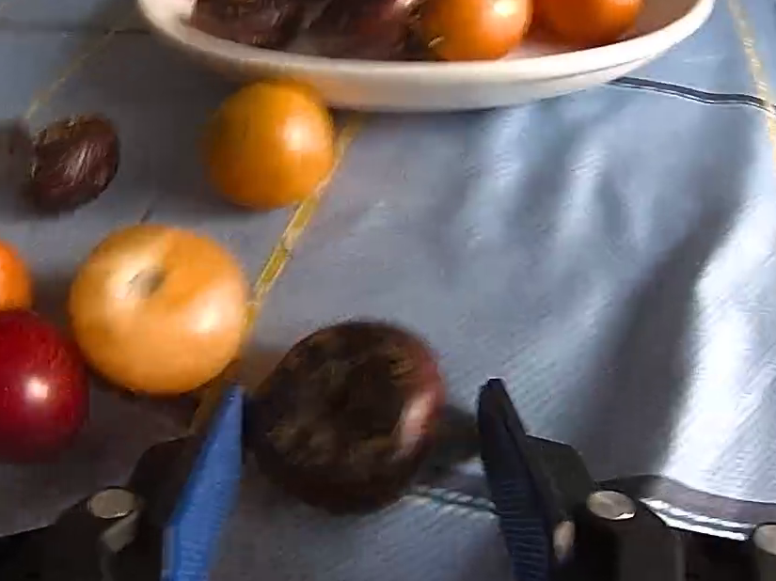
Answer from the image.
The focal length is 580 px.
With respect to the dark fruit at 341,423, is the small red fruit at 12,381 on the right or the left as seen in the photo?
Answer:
left
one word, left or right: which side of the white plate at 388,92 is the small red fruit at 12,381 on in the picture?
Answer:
left
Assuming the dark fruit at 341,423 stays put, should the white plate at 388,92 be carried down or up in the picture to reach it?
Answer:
down
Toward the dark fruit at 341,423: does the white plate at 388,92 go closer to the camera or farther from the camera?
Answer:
closer
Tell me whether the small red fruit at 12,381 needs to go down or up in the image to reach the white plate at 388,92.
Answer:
up
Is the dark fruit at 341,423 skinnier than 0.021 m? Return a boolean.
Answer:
False
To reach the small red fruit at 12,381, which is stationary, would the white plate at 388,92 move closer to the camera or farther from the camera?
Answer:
closer
